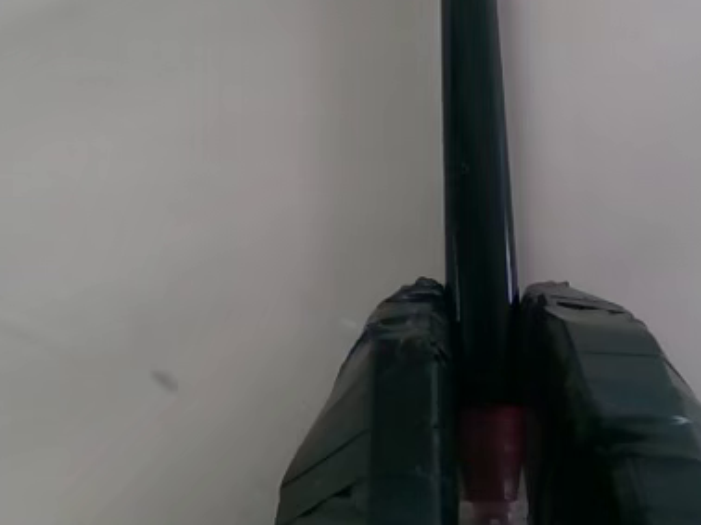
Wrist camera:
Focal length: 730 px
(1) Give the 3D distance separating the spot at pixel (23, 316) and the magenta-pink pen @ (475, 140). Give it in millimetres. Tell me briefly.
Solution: 69 mm
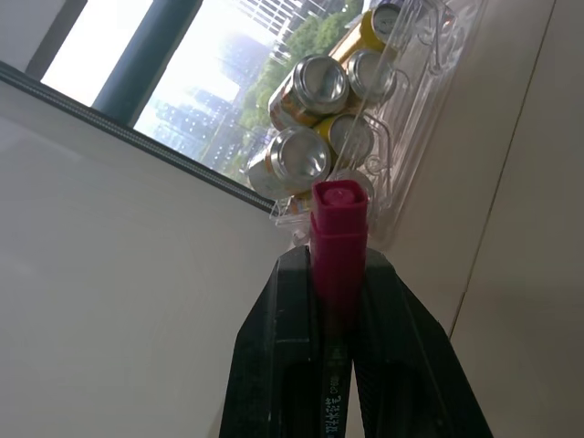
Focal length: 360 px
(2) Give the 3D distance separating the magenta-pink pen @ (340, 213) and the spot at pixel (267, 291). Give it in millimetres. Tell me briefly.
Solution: 22 mm
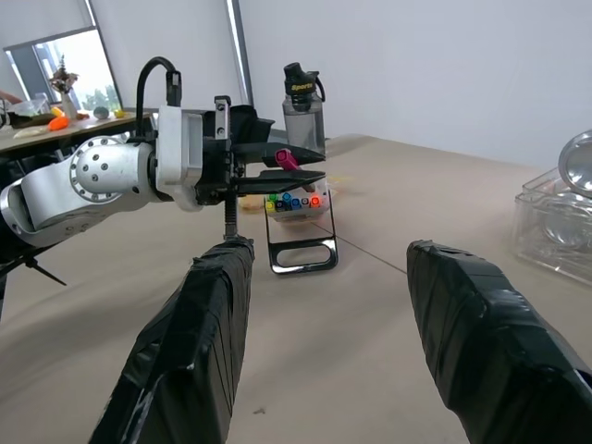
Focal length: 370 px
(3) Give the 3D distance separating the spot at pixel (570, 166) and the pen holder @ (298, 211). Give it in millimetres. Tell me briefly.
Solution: 258 mm
